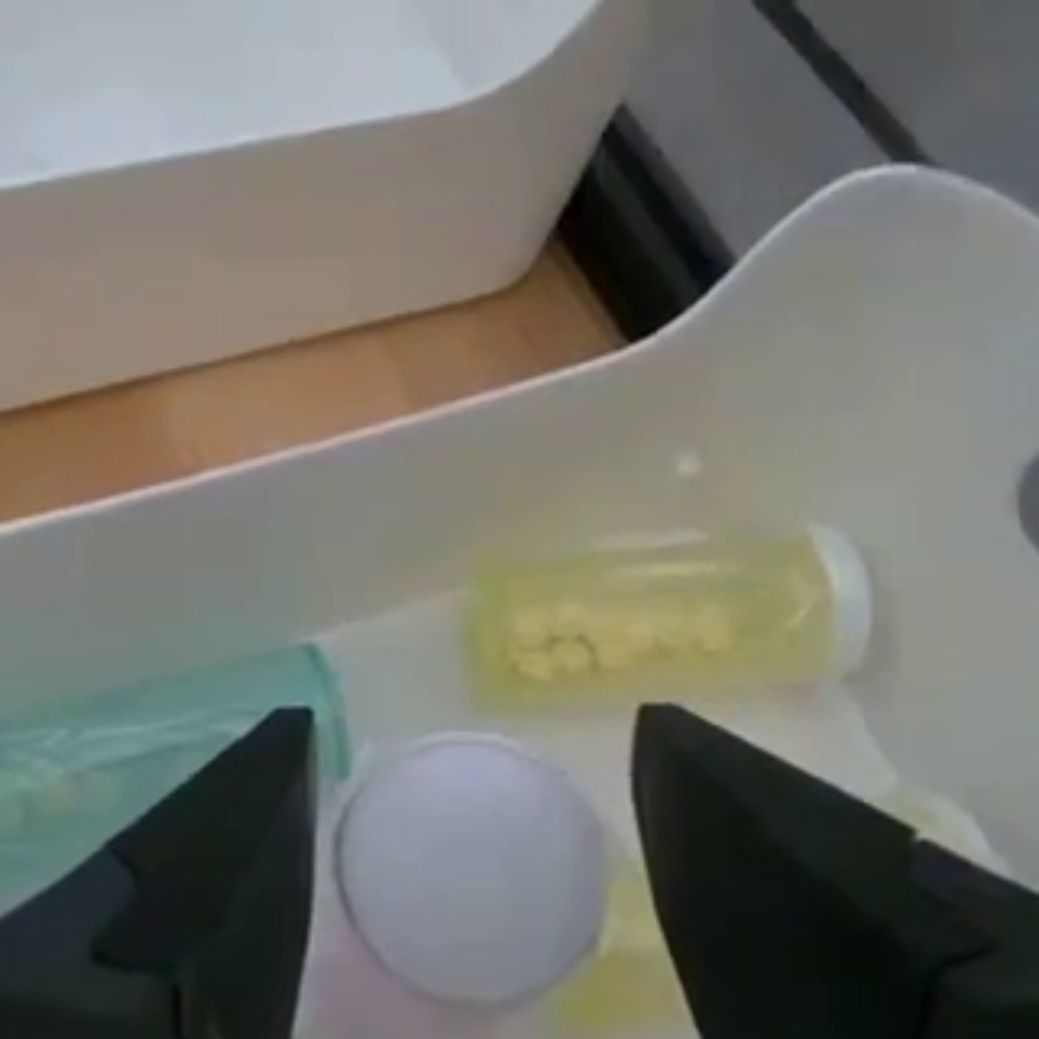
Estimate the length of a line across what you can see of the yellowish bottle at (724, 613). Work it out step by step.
Actual span ~ 7.1 cm
Edges: (468, 646), (870, 595)
Apparent span = sqrt((870 - 468)**2 + (646 - 595)**2) = 405 px
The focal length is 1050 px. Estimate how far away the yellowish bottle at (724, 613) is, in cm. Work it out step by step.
Distance = focal length * actual span / apparent span = 1050 * 7.1 / 405 = 18.4 cm
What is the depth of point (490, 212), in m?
0.201
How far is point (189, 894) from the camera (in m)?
0.067
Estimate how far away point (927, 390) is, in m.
0.161
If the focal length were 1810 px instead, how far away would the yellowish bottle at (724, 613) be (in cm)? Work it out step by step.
Distance = focal length * actual span / apparent span = 1810 * 7.1 / 405 = 31.7 cm
